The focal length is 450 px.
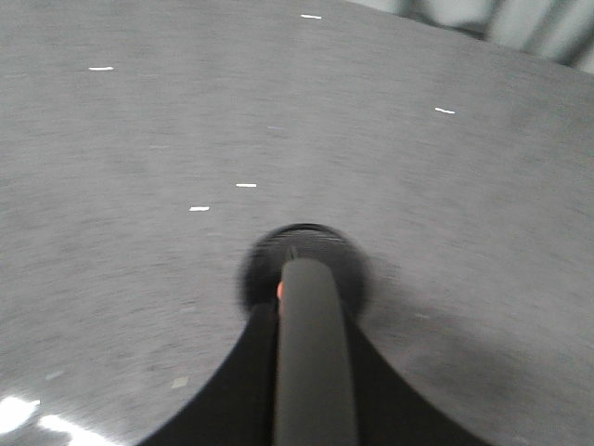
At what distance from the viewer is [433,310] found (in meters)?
0.401

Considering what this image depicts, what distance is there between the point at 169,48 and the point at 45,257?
0.863 ft

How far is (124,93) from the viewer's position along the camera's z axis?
1.604ft

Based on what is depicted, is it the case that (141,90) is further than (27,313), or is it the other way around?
(141,90)

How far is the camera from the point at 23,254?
1.343ft

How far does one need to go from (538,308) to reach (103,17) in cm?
55.6

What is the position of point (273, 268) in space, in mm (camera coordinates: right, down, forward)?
(-20, 40, 324)

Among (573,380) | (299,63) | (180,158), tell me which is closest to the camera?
(573,380)

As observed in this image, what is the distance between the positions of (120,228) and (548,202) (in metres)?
0.413

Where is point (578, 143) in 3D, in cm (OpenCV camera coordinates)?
(29.2, -7.3, 48.2)

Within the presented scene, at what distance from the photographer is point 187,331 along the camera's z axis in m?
0.386

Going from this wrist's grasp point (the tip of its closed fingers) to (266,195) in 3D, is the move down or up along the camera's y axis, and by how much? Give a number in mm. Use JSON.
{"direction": "up", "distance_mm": 49}

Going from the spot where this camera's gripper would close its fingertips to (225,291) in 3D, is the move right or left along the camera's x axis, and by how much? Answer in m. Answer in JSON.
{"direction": "left", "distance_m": 0.067}

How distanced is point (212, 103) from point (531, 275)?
358mm

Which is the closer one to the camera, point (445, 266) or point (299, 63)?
point (445, 266)

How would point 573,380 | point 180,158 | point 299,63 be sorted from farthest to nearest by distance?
point 299,63 → point 180,158 → point 573,380

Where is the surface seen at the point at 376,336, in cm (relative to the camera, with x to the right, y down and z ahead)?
(6.5, 10.6, 39.0)

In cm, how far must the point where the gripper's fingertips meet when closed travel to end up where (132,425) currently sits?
30.1

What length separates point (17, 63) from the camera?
1.648 feet

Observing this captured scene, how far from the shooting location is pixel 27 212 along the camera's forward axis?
427mm

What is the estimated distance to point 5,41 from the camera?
0.516 meters

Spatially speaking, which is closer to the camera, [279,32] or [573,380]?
[573,380]

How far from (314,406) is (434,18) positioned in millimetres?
598

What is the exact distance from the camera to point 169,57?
0.513 metres

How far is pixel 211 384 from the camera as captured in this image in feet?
0.255

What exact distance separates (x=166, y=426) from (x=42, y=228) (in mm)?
417

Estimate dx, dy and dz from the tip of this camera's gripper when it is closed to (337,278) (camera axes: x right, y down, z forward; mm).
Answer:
(27, 17, 224)
